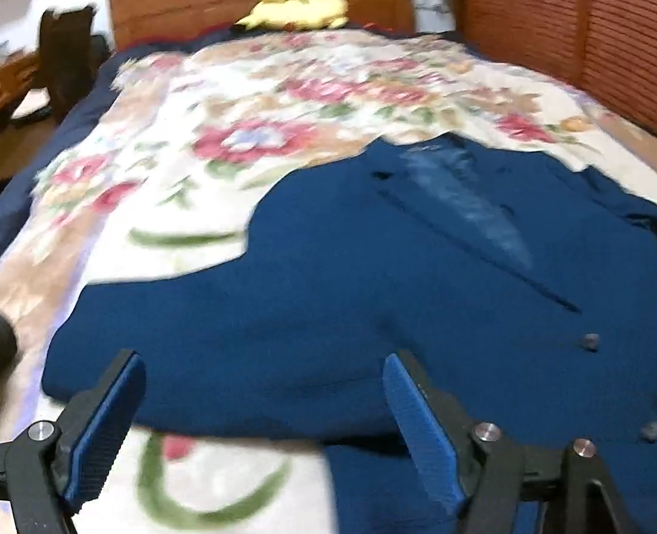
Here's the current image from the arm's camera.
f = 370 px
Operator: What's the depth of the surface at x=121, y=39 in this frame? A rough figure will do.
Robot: 1182 mm
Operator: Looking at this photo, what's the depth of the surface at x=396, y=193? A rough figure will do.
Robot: 407 mm
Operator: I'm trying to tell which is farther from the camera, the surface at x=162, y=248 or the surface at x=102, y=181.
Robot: the surface at x=102, y=181
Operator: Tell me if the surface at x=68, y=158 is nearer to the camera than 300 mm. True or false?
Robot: false
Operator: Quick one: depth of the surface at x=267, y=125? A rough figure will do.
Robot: 580 mm
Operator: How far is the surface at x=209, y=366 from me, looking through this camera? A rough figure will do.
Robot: 223 mm
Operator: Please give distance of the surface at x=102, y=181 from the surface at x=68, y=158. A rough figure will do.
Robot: 182 mm
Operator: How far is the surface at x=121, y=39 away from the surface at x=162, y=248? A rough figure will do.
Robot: 1448 mm
